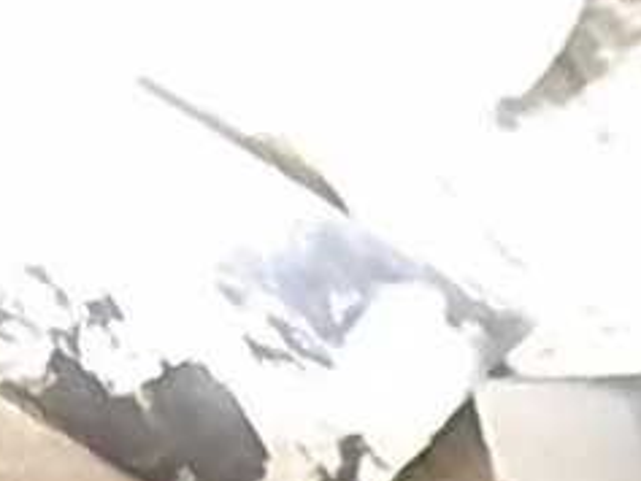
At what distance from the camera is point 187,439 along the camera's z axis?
553 millimetres

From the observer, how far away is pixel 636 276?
1.765 ft

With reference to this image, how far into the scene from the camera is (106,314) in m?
0.564

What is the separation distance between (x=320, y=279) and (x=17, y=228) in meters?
0.095

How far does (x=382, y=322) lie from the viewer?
0.541 metres

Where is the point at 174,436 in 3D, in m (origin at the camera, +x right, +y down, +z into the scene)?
(-0.042, 0.056, 0.554)

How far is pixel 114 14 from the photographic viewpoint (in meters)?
0.592

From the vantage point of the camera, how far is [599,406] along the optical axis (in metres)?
0.521

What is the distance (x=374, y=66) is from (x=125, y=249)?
0.298 ft

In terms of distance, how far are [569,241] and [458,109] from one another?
0.172 feet

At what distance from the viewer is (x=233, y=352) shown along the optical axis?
1.810ft

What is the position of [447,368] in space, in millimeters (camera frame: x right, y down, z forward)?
(35, 36, 534)

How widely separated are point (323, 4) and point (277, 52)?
2.0 centimetres

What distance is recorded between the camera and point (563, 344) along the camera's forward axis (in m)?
0.533

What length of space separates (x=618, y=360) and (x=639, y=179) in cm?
5.3

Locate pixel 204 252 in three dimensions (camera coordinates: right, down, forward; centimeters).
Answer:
(-3.3, 0.4, 56.0)

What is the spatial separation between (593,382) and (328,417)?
7.6cm

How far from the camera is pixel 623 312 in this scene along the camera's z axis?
0.536m
